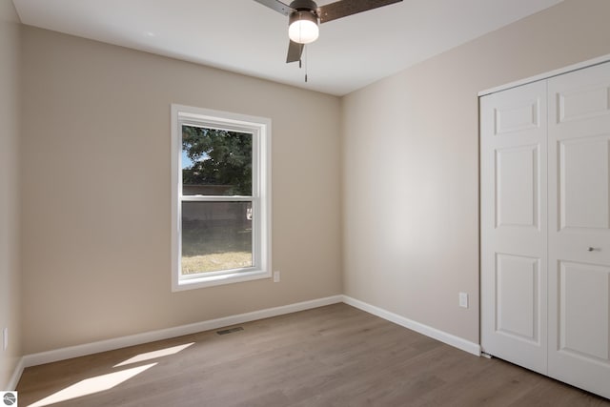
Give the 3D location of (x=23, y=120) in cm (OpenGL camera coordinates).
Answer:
(-218, 64, -254)

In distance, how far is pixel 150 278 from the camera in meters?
3.03

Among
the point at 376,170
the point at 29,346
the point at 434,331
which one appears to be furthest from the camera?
the point at 376,170

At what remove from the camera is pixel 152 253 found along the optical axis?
304 cm

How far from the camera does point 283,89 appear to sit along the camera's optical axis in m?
3.83

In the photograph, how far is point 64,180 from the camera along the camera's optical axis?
2684mm

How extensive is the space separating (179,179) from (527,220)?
3.06 m

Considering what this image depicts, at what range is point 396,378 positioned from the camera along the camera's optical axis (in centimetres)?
239

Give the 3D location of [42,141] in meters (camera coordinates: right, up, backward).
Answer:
(-2.09, 0.49, -2.61)

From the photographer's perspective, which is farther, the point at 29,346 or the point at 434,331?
the point at 434,331

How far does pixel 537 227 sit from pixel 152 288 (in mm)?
3241

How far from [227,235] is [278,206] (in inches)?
26.2

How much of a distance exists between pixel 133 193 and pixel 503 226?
10.4 feet

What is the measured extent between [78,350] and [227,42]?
9.41 ft

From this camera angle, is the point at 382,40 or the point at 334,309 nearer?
the point at 382,40

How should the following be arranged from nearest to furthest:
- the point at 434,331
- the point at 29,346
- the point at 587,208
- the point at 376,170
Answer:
the point at 587,208 → the point at 29,346 → the point at 434,331 → the point at 376,170

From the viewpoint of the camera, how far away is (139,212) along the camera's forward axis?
2.99 m

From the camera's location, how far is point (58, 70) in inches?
105

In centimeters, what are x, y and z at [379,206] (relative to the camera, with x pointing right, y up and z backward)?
(85, -3, -375)

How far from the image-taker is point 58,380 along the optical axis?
2.35m

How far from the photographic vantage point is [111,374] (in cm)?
245

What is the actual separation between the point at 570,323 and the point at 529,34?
2085 millimetres
